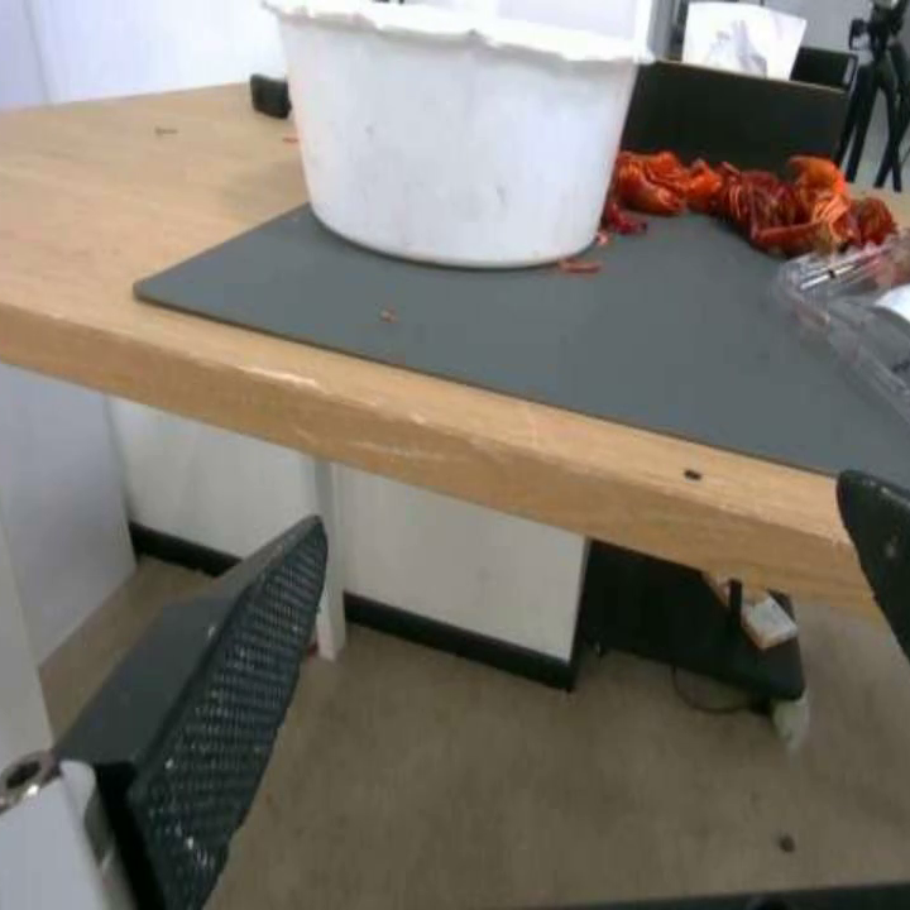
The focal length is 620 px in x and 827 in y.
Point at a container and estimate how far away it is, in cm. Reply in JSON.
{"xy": [461, 130], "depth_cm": 29.8}
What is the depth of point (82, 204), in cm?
35.1
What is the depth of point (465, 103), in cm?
29.2
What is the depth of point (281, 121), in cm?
59.7
